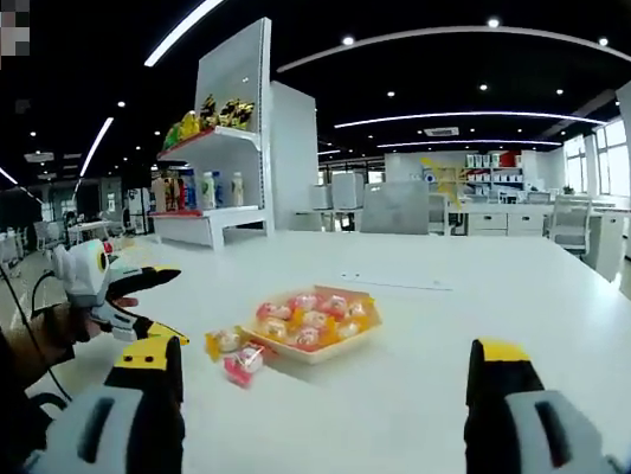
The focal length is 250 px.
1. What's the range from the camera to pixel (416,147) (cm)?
Its depth is about 518.7cm.
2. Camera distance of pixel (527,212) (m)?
Close to 1.726m.
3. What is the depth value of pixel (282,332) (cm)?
It's about 33.3cm away.
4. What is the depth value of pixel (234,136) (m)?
It's roughly 1.059m from the lens.
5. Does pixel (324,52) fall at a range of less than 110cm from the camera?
No.
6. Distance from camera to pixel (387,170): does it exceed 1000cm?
No.
